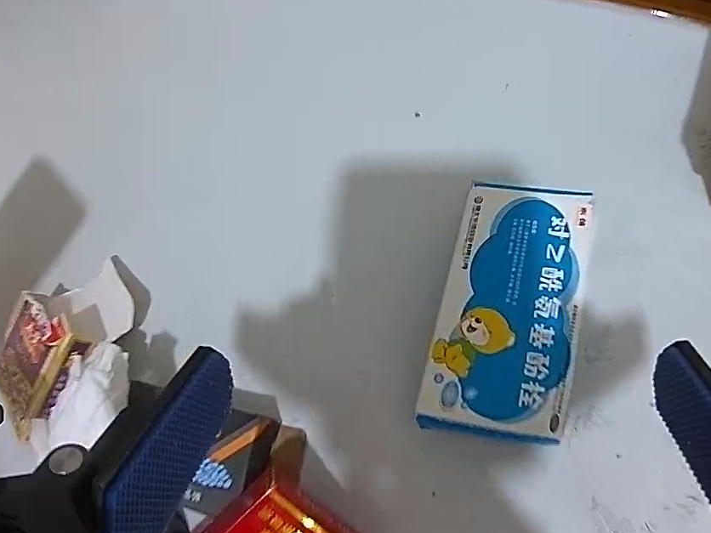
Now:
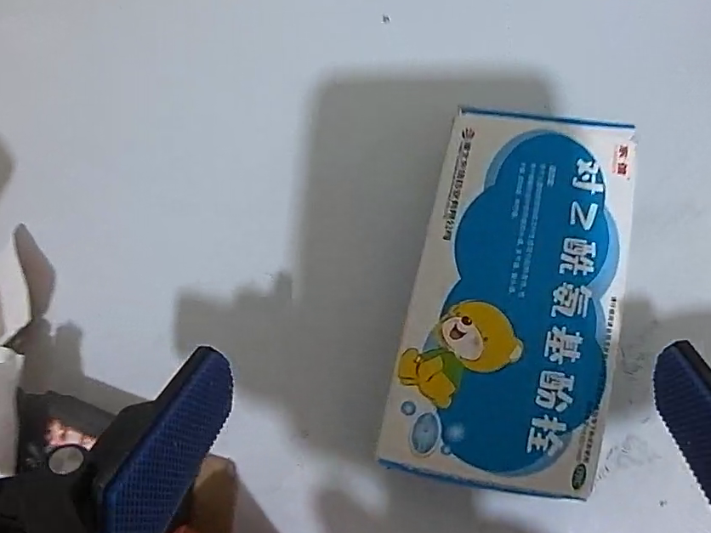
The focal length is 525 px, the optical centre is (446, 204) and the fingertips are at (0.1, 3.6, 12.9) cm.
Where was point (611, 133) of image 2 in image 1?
[575, 198]
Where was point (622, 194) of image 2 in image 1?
[582, 238]
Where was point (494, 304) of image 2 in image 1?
[496, 310]
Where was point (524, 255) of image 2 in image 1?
[516, 278]
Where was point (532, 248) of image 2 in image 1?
[521, 274]
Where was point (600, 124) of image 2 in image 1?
[567, 193]
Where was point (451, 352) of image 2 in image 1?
[467, 340]
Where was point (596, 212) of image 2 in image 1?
[564, 251]
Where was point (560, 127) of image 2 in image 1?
[540, 195]
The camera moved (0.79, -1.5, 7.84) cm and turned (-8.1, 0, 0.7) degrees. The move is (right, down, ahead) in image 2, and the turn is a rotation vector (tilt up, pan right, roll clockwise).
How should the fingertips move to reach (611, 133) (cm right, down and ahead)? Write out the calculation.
In image 1: (575, 198)
Lens distortion: too large to triangulate
Depth by eye ≈ 15.7 cm
Right of the camera ≈ 5.1 cm
Down from the camera ≈ -2.2 cm
From the fingertips = (right, down, depth) − fingertips = (5.1, -2.2, 15.7) − (0.1, 3.6, 12.9) = (5.0, -5.8, 2.8) cm
Would the fingertips close on that exact spot? no
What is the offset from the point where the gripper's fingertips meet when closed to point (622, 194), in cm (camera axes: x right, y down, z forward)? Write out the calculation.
In image 1: (582, 238)
Lens distortion: too large to triangulate
Depth by eye ≈ 14.9 cm
Right of the camera ≈ 5.2 cm
Down from the camera ≈ -0.3 cm
From the fingertips = (right, down, depth) − fingertips = (5.2, -0.3, 14.9) − (0.1, 3.6, 12.9) = (5.1, -3.9, 2.0) cm
Would the fingertips close on that exact spot? no
